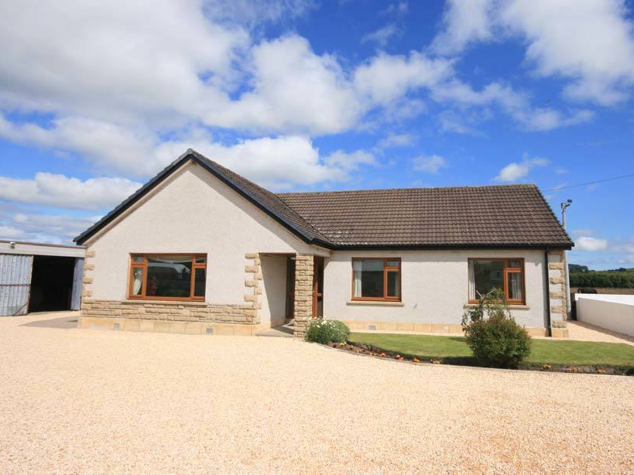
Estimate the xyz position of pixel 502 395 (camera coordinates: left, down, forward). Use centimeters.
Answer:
(-329, 281, 705)

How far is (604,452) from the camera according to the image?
4790mm

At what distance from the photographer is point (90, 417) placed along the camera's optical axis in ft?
19.7

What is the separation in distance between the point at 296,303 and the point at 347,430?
7.90 m

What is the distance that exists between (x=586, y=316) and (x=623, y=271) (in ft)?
112

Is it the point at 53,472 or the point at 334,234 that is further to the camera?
the point at 334,234

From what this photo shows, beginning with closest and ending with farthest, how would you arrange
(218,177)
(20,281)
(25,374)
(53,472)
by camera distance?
(53,472) < (25,374) < (218,177) < (20,281)

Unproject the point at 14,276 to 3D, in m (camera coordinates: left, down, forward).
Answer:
(14.88, 1.93, 20.44)

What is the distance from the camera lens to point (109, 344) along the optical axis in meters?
11.9

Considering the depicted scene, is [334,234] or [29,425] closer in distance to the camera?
[29,425]

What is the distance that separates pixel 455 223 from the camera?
16.3 m

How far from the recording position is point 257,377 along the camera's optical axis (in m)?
8.31

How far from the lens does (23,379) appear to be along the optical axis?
807 centimetres

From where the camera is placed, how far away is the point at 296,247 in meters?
13.8

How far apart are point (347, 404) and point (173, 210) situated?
36.3ft

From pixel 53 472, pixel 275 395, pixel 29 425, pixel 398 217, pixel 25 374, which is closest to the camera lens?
pixel 53 472

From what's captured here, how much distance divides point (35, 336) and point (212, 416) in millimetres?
10441

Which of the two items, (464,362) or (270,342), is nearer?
(464,362)

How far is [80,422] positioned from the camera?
5803 millimetres

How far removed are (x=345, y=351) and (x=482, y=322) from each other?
3.73 metres

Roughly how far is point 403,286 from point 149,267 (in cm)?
964

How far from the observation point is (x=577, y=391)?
7.29 m

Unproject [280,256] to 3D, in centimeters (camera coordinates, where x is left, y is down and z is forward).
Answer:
(145, 76, 1627)
